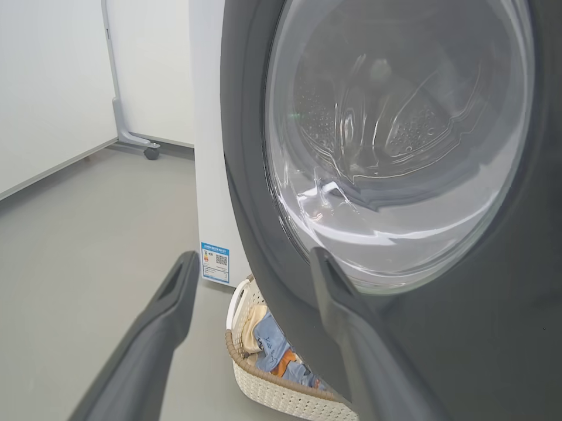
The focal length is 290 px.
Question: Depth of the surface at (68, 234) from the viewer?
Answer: roughly 0.734 m

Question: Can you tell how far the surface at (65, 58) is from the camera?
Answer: roughly 0.816 m

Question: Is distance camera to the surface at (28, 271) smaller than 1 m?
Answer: yes

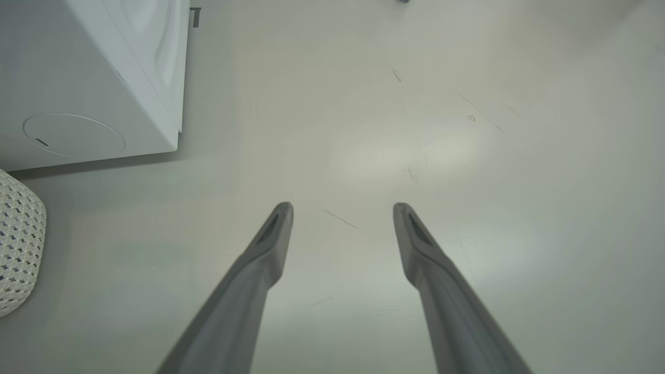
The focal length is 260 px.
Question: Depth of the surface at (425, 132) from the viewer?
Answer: roughly 0.540 m

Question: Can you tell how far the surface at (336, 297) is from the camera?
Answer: roughly 0.379 m

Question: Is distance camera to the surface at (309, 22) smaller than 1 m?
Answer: yes

